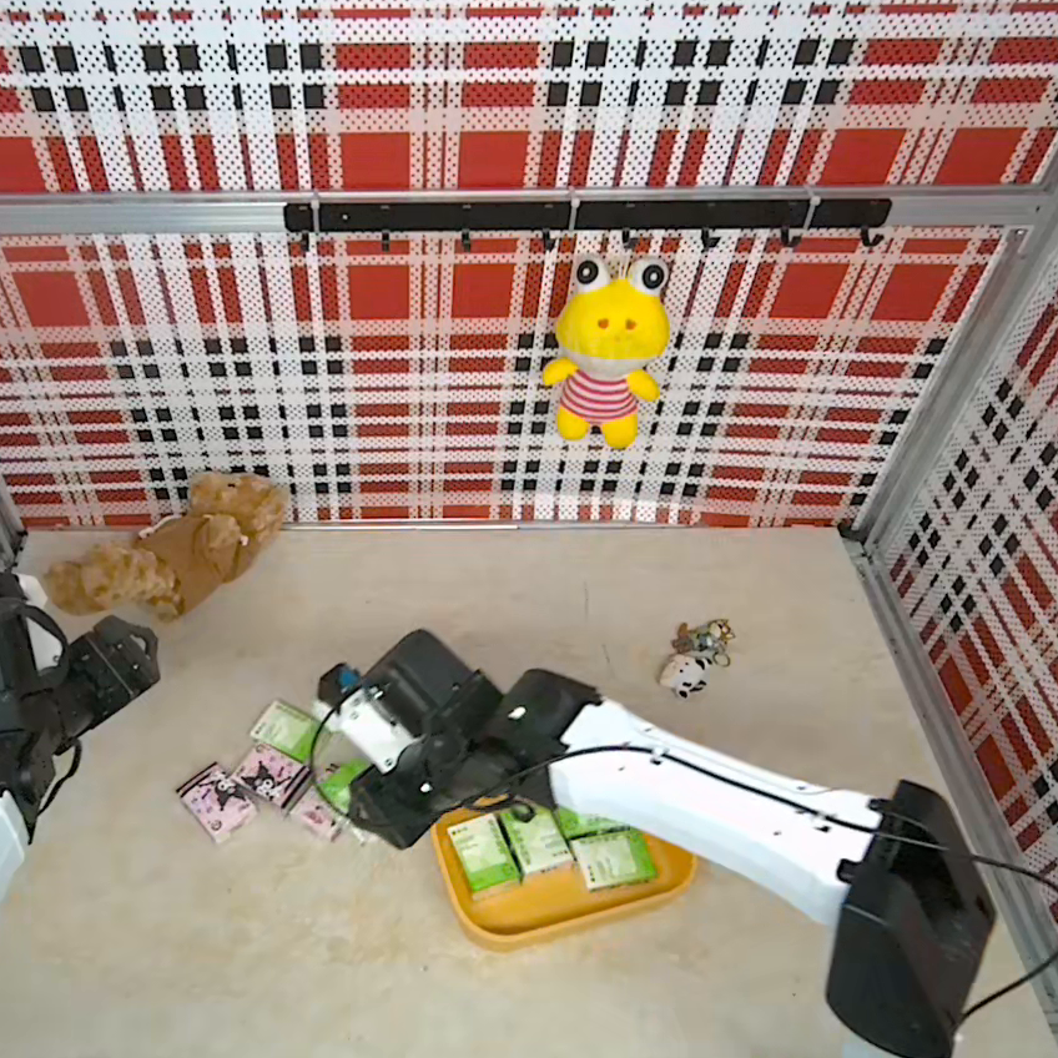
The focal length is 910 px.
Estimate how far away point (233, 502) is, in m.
1.140
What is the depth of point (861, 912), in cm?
44.6
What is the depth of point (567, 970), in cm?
87.8
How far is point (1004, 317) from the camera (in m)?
0.981
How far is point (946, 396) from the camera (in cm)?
107.2
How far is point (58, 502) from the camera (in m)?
1.255
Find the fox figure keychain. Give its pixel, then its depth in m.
(714, 638), 1.103 m
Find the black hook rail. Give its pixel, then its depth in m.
(709, 215), 0.905 m
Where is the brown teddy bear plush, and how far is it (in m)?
(167, 565), 1.074 m
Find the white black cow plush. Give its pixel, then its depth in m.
(684, 675), 1.061 m
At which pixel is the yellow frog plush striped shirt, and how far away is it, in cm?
(615, 323), 92.5 cm
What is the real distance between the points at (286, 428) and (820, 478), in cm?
70.7
